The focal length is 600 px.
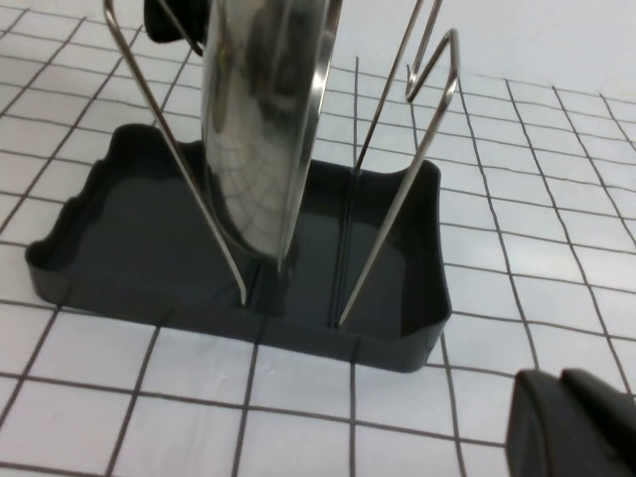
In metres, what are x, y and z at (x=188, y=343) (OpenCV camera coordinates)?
(-0.067, 0.048, 0.316)

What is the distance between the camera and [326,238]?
1.298 feet

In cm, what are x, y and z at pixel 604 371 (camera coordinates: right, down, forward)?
(17.0, 7.1, 35.9)

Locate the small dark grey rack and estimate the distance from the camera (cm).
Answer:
(130,260), 35.1 cm

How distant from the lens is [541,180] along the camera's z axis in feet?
1.64

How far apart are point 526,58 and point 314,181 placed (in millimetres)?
317

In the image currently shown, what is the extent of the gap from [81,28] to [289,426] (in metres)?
0.42

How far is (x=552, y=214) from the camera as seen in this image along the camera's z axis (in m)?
0.47

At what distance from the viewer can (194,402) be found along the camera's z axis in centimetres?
29.3

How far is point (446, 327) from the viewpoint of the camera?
36.0 centimetres

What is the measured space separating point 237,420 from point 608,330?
0.802 feet

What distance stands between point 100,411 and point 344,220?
20.1 cm

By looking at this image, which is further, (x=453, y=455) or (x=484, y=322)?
(x=484, y=322)

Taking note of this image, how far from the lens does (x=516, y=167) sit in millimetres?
507

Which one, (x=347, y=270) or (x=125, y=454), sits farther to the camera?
(x=347, y=270)

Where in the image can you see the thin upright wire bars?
(397,202)

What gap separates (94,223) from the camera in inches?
14.42

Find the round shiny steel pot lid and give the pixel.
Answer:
(260, 130)

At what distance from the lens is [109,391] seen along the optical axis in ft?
0.95
